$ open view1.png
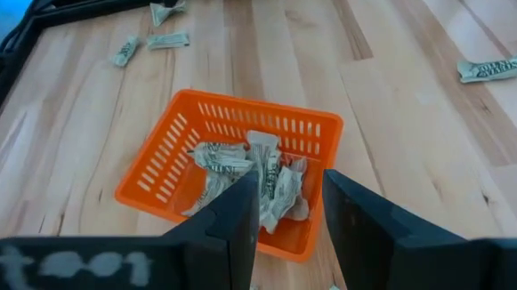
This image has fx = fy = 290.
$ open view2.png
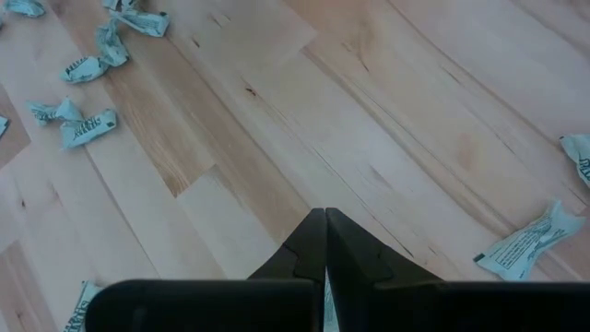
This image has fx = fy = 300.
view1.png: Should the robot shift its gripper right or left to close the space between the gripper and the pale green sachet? right
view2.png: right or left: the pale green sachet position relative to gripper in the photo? left
